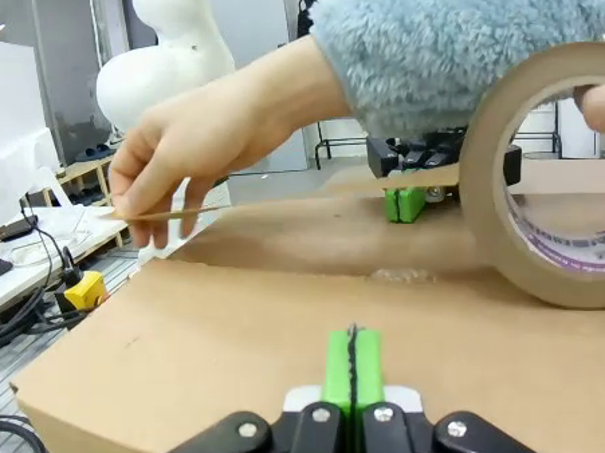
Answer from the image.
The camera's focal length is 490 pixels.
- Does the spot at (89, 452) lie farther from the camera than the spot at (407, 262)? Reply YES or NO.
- NO
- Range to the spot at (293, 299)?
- 226 mm
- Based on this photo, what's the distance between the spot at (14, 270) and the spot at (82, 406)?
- 814 mm
